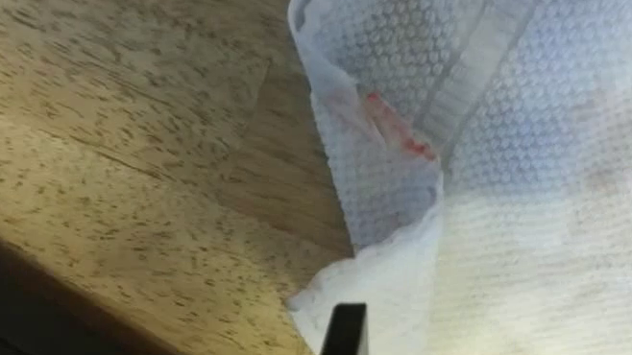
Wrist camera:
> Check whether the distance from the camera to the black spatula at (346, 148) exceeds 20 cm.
not in the image
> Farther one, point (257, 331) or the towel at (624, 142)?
point (257, 331)
